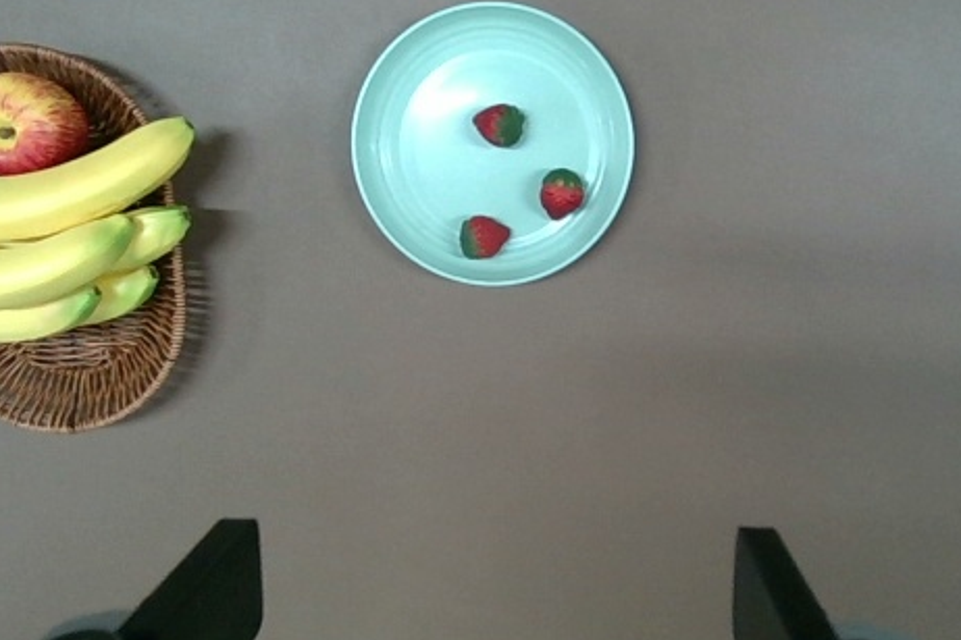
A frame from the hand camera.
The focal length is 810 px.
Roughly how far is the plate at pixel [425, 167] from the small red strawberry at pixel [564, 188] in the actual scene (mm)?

104 mm

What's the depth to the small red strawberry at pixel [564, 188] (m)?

0.573 m

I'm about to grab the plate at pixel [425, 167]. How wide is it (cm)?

19.9 cm

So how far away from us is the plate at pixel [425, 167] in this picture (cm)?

58.9 cm

